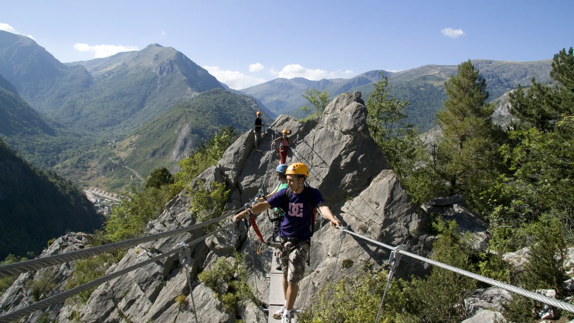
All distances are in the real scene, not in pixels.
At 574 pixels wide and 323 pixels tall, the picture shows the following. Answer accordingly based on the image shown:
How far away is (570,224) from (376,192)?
8.77m

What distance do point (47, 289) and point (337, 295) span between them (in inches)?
1311

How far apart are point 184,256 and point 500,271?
1227cm

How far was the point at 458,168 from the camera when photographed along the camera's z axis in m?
22.5

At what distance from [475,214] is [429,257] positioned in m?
7.35

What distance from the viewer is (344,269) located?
12930 mm

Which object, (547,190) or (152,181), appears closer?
(547,190)

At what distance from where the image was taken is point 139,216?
2500 centimetres

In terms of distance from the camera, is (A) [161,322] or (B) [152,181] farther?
(B) [152,181]

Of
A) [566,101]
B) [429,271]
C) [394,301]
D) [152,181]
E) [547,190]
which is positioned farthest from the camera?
[152,181]

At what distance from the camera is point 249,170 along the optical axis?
18.0 m

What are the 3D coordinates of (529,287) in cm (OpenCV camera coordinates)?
(756, 393, 886)

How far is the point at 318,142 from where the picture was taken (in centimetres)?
1712

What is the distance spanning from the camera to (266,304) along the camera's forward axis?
13375 millimetres

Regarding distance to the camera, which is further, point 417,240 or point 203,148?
point 203,148

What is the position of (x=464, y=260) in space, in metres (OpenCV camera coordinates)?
(7.65, 4.25, 12.22)

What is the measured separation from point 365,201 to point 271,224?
519 cm

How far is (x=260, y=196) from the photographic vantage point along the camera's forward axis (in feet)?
51.4

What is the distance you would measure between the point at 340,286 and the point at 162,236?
6.06m

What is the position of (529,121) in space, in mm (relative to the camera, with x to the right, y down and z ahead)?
(19241, -3138, 22453)

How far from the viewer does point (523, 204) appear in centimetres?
1716

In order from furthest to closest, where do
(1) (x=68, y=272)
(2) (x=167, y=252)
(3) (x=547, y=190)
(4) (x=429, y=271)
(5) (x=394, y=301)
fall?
(1) (x=68, y=272) > (3) (x=547, y=190) > (4) (x=429, y=271) > (5) (x=394, y=301) > (2) (x=167, y=252)

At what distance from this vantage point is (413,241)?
1330cm
